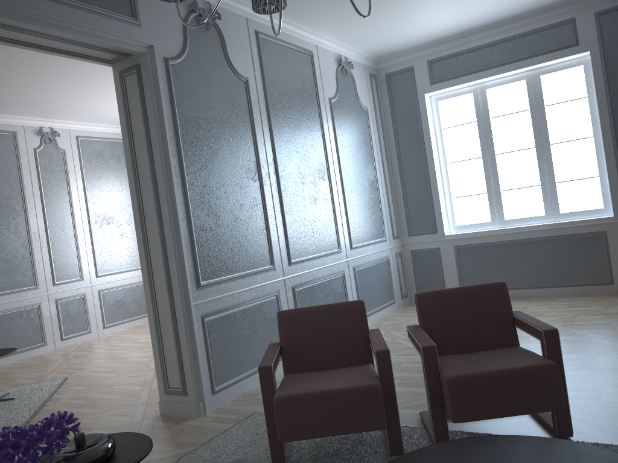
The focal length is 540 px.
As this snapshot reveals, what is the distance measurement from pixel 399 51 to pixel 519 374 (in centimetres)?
441

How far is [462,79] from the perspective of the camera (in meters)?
5.56

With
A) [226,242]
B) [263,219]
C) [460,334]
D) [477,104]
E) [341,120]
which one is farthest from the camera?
[477,104]

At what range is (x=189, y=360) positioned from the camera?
318 centimetres

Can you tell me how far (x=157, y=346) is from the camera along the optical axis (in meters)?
3.32

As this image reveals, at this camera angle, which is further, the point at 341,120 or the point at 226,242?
the point at 341,120

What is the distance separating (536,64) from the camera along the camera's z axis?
5185mm

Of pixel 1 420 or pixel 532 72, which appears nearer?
pixel 1 420

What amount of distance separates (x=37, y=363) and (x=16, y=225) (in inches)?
62.7

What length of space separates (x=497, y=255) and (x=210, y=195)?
3.32 meters

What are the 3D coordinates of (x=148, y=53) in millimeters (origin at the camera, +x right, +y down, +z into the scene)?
(-955, -1008, 3191)

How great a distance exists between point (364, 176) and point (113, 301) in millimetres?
3813

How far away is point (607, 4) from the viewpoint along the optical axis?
15.9 ft

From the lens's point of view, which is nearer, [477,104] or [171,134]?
[171,134]

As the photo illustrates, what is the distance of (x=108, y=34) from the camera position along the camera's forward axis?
9.68 feet

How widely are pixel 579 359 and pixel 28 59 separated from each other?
186 inches

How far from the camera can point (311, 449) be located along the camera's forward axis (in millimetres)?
2470

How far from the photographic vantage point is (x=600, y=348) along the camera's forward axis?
3.39 m

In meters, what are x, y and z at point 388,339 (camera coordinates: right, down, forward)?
(0.66, 0.97, 4.42)

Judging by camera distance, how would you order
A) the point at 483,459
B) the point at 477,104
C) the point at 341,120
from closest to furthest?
1. the point at 483,459
2. the point at 341,120
3. the point at 477,104

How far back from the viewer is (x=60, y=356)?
5798 millimetres

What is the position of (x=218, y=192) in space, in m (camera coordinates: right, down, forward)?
(-0.60, -0.20, 3.54)

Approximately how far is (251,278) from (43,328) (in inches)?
146
